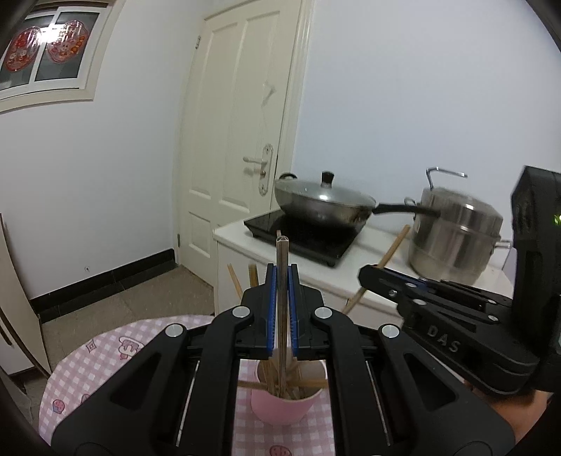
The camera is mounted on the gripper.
- line length point x=399, y=76 to point x=194, y=197 (cm): 134.3
- camera range to point x=289, y=268 (cm): 11.9
- distance from camera to point x=143, y=230 (cm): 136.5
- point x=143, y=230 ↔ point x=369, y=277 distance (cm): 163.2
- point x=113, y=133 to point x=166, y=263 dist (cm): 109.2
- point x=113, y=133 z-depth (cm): 97.6
